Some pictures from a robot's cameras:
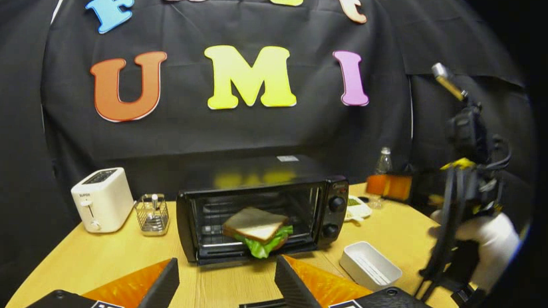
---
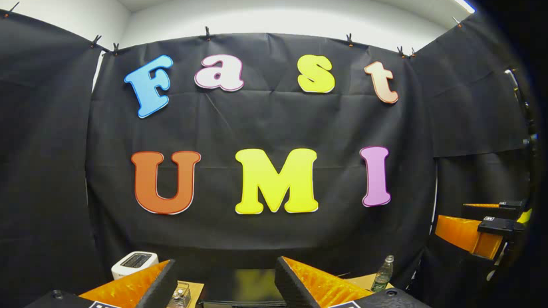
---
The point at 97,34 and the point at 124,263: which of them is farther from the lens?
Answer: The point at 97,34.
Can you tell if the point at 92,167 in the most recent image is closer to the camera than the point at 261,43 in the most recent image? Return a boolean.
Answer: True
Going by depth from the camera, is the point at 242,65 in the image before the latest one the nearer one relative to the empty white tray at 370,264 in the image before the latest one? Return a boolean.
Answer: False
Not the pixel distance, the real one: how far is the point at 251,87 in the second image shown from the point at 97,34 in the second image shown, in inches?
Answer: 38.7in.
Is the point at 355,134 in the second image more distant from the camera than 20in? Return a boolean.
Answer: True
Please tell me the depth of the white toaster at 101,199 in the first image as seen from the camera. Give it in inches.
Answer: 14.5in.
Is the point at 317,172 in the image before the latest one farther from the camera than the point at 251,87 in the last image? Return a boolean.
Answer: False
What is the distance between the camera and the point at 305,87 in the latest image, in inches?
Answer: 34.3in.
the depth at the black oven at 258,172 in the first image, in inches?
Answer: 16.3in.
